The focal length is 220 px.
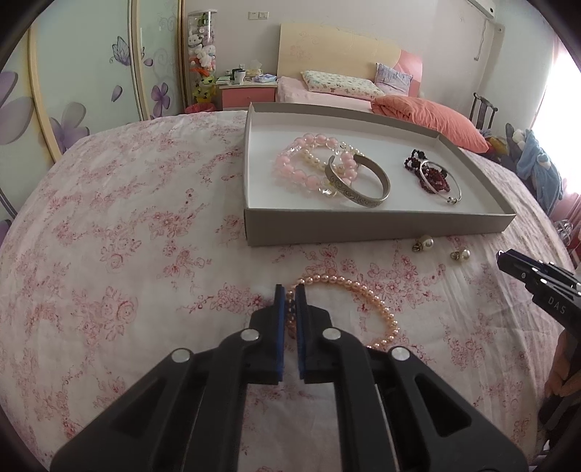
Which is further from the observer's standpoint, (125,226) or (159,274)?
(125,226)

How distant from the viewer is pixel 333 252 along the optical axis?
0.505ft

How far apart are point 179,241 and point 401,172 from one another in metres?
0.245

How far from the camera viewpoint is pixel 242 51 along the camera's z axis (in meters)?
1.444

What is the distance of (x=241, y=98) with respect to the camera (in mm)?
1528

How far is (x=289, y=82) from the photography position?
1.518 metres

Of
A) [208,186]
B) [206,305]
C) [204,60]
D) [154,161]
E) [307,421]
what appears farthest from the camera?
[204,60]

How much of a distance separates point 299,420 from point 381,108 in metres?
1.627

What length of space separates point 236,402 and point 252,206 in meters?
0.144

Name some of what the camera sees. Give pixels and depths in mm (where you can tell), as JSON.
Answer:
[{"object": "silver cuff", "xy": [360, 179], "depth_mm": 212}, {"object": "grey tray", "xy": [364, 228], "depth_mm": 147}, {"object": "pink pearl bracelet", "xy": [364, 301]}, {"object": "flowered wardrobe", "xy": [72, 90]}, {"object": "pink nightstand", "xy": [247, 90], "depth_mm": 1480}, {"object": "orange quilt", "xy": [428, 116], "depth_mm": 901}]

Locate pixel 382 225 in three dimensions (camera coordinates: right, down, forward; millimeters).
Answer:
(65, -8, 147)

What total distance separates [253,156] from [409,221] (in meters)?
0.161

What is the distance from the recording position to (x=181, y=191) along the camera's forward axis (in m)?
0.180

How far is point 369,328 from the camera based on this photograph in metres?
0.121

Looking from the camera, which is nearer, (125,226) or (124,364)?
(124,364)

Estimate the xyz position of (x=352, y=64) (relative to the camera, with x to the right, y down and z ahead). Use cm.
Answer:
(58.4, -160.2, 155.3)

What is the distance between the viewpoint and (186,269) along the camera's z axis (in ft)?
0.438

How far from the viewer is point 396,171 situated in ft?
0.768
